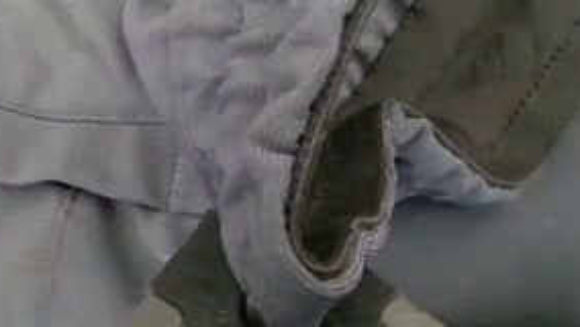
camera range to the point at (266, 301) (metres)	0.08
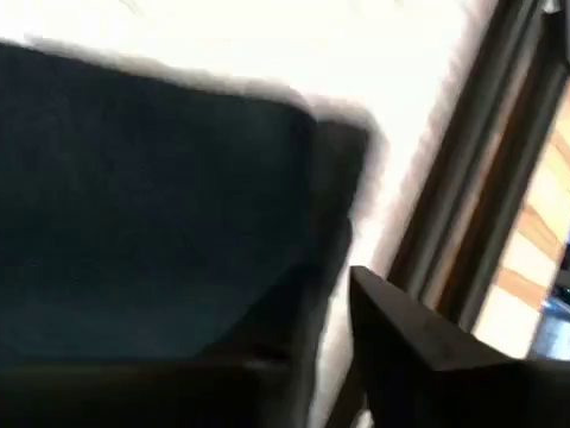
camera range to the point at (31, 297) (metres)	0.12
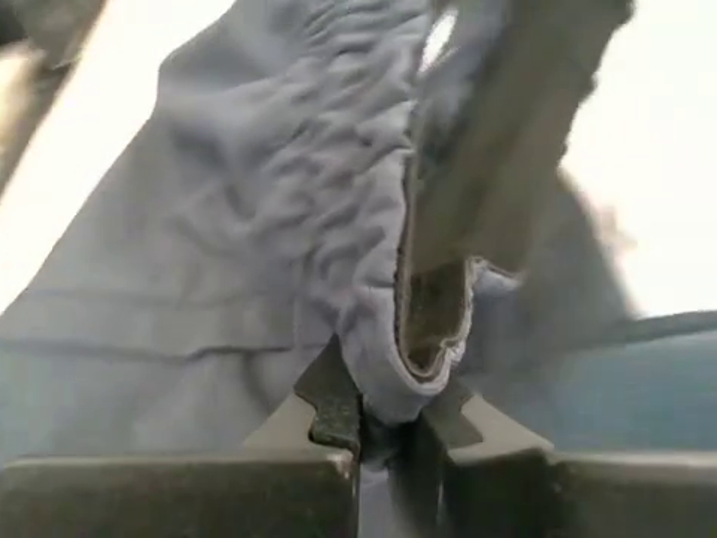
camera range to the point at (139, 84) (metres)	0.26
